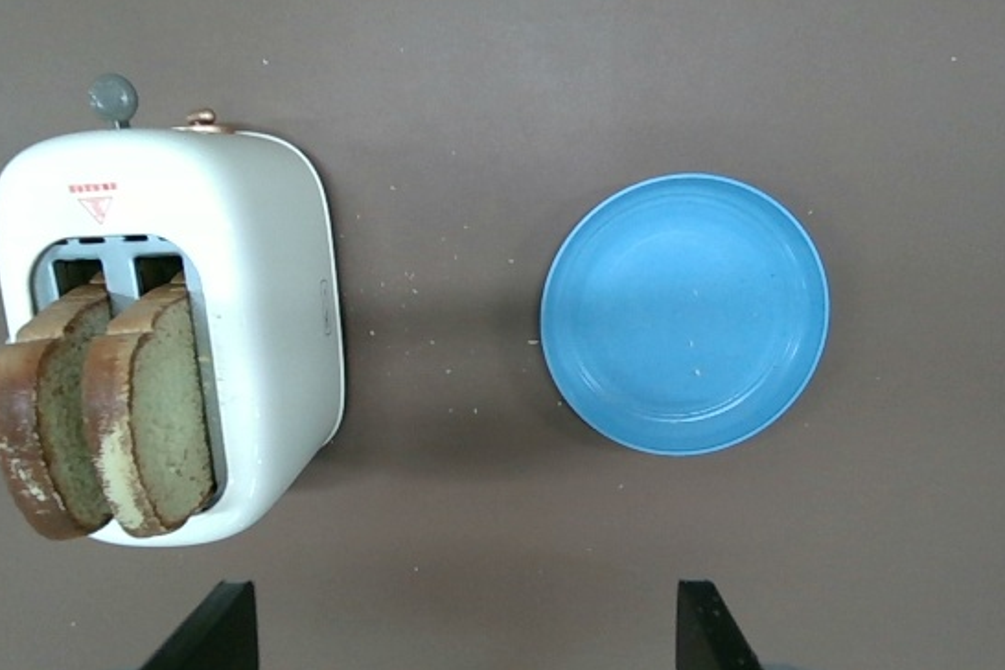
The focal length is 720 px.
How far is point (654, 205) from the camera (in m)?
0.486
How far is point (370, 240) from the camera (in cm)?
50.4
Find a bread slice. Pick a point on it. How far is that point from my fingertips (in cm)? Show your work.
Where the fingertips would meet: at (469, 596), depth ≈ 16.4 cm
Bread slice: at (35, 372), depth ≈ 29.7 cm
Ahead = object depth − fingertip depth = 29.7 − 16.4 = 13.3 cm
Right of the fingertips ≈ -19.0 cm
Down from the fingertips ≈ -4.3 cm
Straight-line distance = √(ahead² + right² + down²) = √(13.3² + (-19.0)² + (-4.3)²) = 23.6 cm
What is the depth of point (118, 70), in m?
0.482
